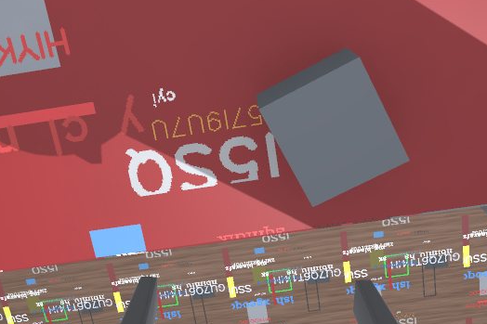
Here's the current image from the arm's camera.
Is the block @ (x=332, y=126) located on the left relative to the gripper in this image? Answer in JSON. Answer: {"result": false}
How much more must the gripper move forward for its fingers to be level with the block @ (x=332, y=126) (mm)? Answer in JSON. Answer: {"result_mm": 47}
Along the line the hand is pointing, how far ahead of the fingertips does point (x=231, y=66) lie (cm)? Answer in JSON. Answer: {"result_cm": 6.9}
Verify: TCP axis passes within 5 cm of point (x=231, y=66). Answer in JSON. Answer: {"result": false}
